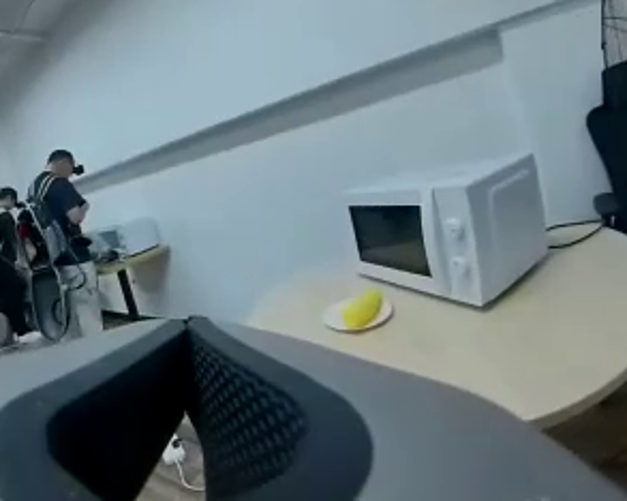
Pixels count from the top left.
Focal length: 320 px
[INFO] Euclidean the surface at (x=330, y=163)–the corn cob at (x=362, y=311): 1.22 m
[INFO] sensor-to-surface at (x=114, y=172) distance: 2.37 m
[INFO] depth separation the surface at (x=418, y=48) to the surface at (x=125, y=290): 0.91 m
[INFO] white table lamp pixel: white table lamp not found
